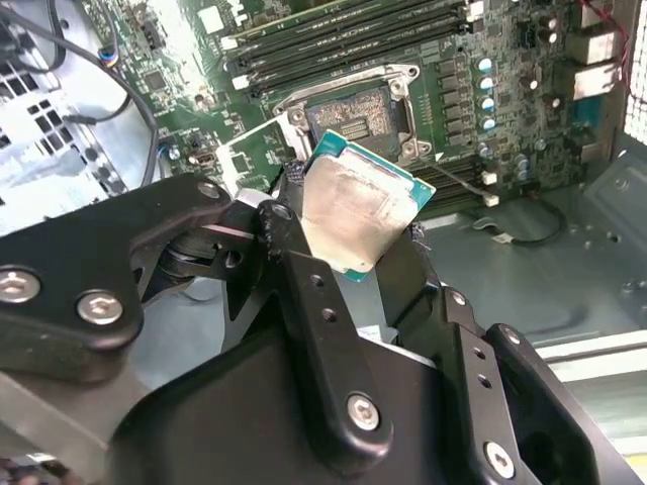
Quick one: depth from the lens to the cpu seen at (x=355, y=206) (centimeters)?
I'd say 14.4 cm.

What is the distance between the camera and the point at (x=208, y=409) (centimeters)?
Roughly 5.8 cm from the viewpoint.

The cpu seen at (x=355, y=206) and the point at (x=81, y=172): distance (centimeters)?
It comes to 17.5 cm.

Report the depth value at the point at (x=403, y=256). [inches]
Around 5.7 in.

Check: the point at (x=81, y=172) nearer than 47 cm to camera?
Yes.

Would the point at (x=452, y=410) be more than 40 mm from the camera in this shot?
Yes.

